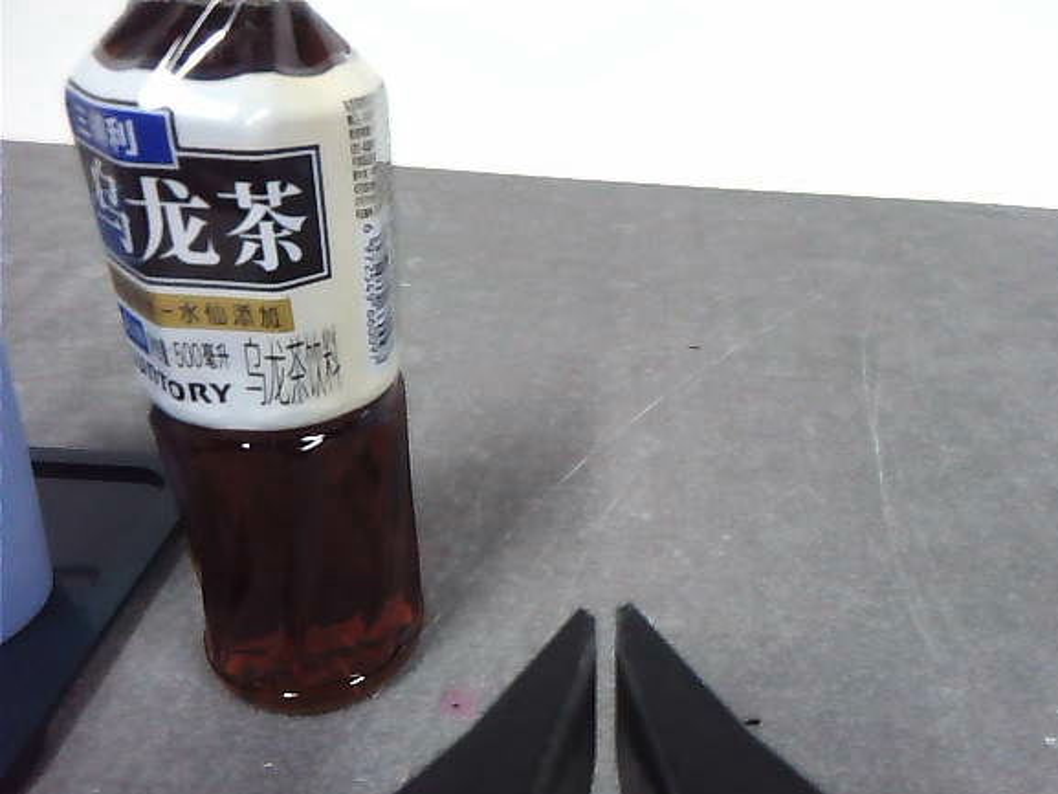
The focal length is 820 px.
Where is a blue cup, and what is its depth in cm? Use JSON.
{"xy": [26, 573], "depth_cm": 25.2}
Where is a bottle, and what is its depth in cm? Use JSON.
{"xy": [230, 120], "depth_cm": 15.2}
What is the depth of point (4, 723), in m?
0.23
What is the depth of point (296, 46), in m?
0.16
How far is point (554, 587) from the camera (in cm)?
29.5
